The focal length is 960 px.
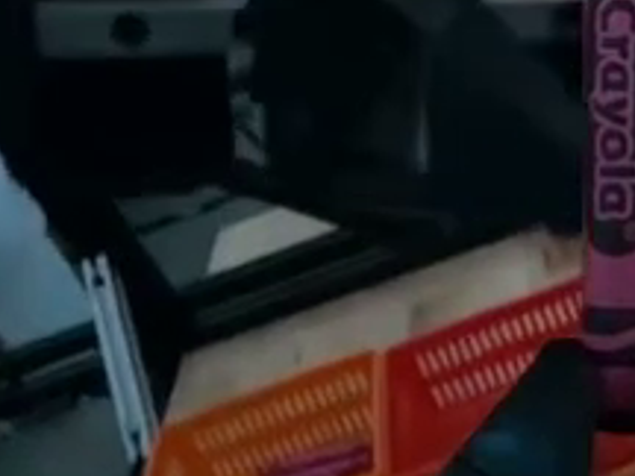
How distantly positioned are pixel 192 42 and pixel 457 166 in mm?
62

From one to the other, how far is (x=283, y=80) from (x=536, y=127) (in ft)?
0.207

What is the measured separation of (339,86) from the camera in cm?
16.7

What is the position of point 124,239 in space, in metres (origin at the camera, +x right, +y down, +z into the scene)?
(-0.138, 0.000, 0.758)

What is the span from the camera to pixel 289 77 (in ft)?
0.556

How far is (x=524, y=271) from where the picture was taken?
0.679 metres

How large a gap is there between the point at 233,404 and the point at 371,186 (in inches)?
18.74

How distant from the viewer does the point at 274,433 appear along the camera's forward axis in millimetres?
627

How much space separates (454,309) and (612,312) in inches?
23.38

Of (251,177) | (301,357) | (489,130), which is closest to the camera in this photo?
(489,130)

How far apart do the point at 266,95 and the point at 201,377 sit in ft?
1.998

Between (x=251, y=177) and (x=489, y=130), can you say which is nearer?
(x=489, y=130)

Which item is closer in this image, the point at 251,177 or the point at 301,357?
the point at 251,177

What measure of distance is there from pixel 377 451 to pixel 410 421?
0.053 metres

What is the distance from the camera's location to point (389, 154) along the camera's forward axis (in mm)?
160

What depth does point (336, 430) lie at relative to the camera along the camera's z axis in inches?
24.46

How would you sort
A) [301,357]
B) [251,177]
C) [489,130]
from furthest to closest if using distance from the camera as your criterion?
[301,357] → [251,177] → [489,130]

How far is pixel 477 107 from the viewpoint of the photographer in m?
0.130

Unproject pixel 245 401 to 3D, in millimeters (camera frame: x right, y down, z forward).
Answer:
(-41, 101, 621)

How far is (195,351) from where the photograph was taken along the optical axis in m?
0.799

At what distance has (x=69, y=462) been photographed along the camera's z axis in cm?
232.8

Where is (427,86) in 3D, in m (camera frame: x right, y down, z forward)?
(0.017, -0.023, 0.144)

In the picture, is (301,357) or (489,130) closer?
(489,130)
